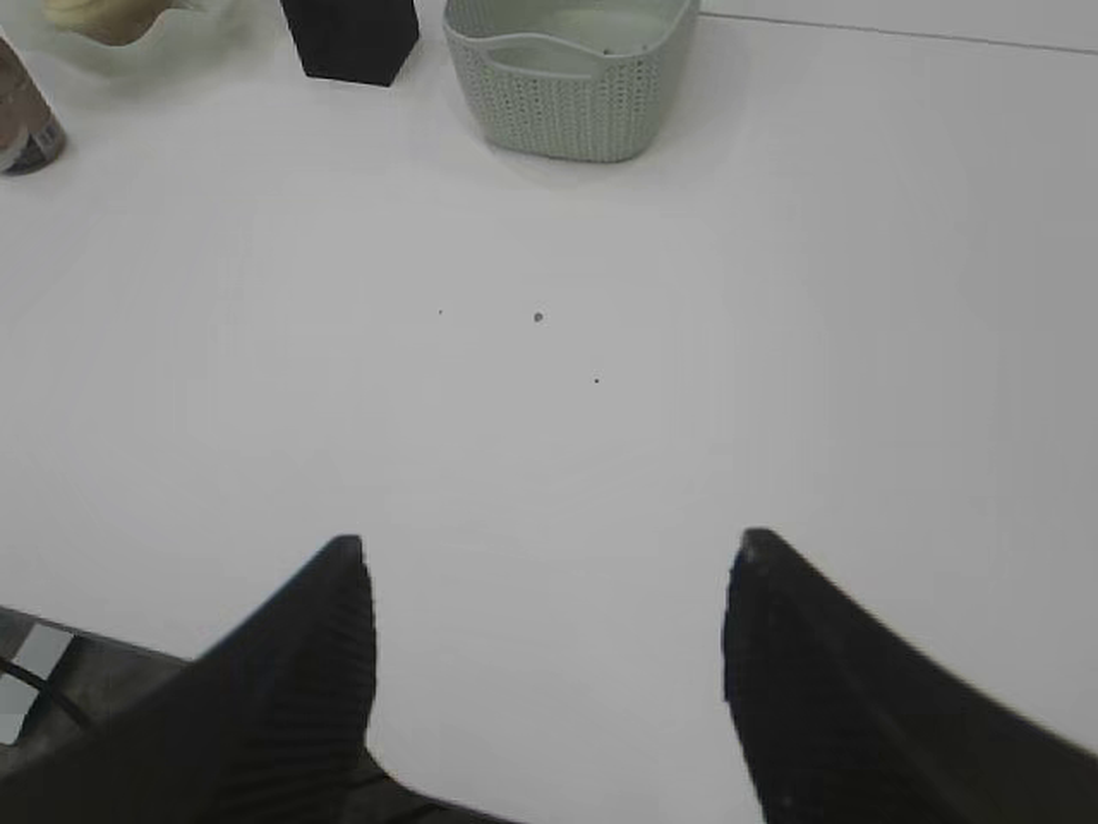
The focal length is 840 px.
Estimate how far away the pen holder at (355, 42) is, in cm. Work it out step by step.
Actual span ≈ 8.9 cm
Edges: (295, 43), (414, 43)
Span in pixels = 414 - 295 = 119 px
Distance = focal length × actual span / span in pixels = 840 × 8.9 / 119 = 62.8 cm
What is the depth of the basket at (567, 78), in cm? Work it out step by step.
Actual span ≈ 14.1 cm
Edges: (460, 81), (676, 81)
Span in pixels = 676 - 460 = 216 px
Distance = focal length × actual span / span in pixels = 840 × 14.1 / 216 = 54.8 cm
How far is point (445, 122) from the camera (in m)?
0.62
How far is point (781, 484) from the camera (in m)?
0.43
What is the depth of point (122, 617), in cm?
40.8
